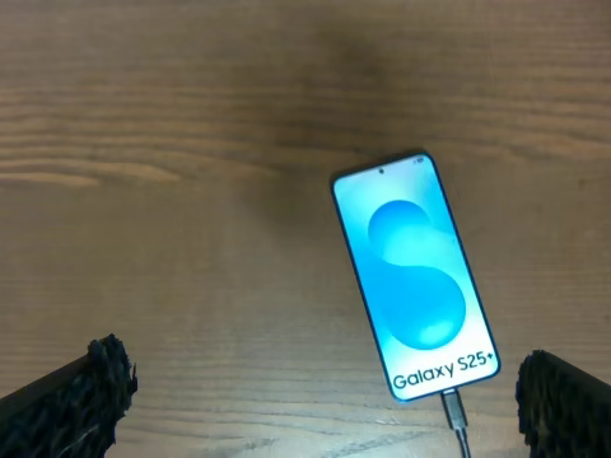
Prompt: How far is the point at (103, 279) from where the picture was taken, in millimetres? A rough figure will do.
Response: about 301 millimetres

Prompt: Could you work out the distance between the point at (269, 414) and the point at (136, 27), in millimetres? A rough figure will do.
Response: about 307 millimetres

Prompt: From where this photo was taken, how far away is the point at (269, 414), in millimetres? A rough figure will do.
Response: about 280 millimetres

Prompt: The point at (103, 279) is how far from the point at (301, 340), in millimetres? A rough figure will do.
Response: about 148 millimetres

